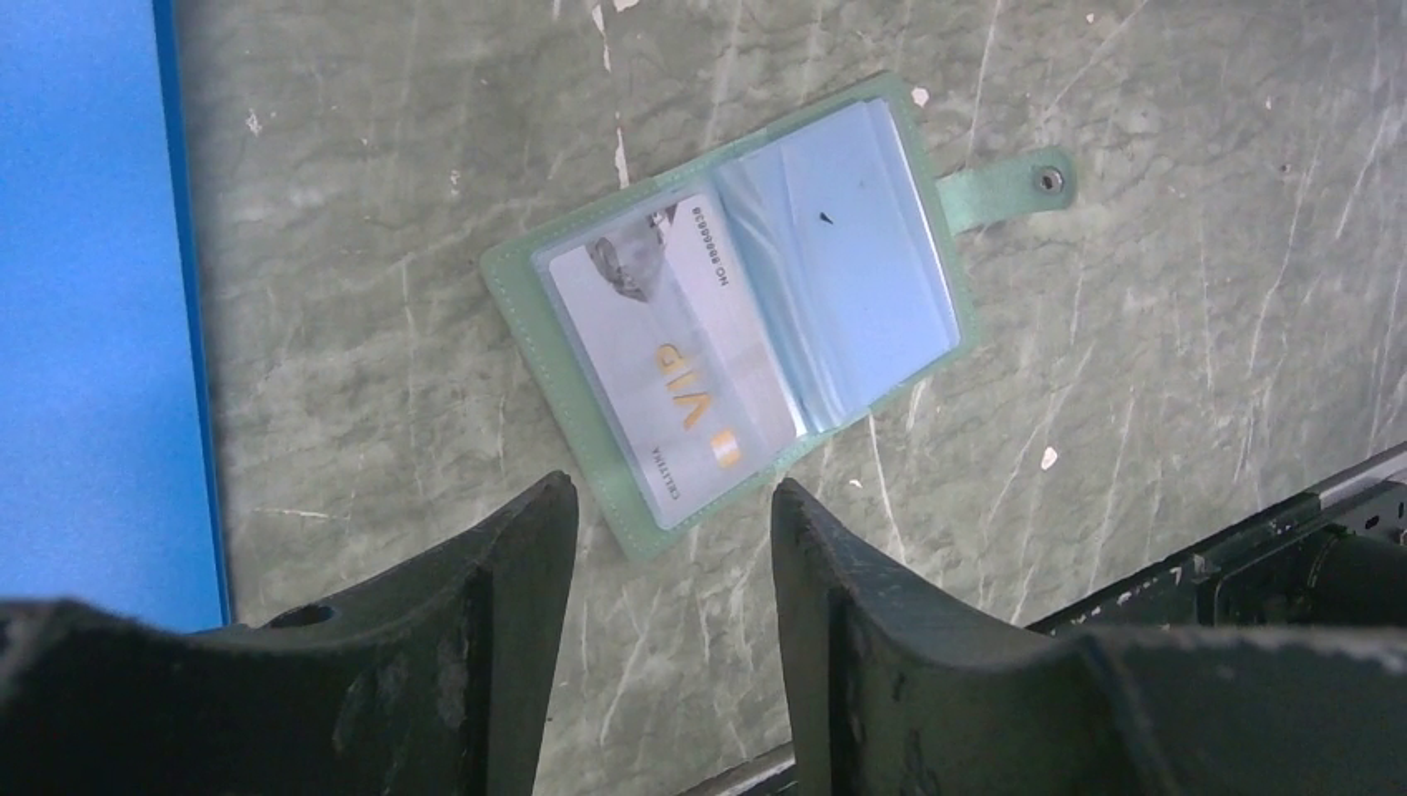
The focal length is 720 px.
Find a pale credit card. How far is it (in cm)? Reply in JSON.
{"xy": [652, 281], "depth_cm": 21.5}
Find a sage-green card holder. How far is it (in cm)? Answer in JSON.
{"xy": [735, 302], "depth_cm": 22.6}
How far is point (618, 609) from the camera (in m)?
0.228
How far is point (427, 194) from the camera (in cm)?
19.0
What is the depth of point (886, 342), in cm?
24.7
